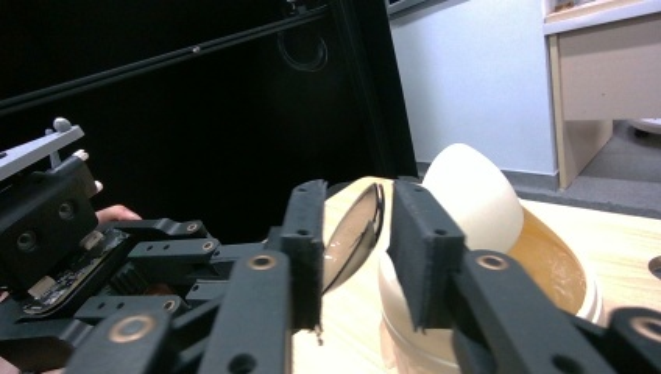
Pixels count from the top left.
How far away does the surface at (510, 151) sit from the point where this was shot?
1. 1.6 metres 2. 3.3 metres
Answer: 1
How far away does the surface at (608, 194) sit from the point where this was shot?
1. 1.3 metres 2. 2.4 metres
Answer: 1
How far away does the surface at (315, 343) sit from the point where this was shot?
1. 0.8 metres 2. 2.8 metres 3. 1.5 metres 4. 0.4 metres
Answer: 4
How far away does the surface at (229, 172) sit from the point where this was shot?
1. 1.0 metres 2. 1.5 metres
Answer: 2
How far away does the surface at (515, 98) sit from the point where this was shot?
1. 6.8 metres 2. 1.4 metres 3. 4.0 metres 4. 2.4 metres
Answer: 2
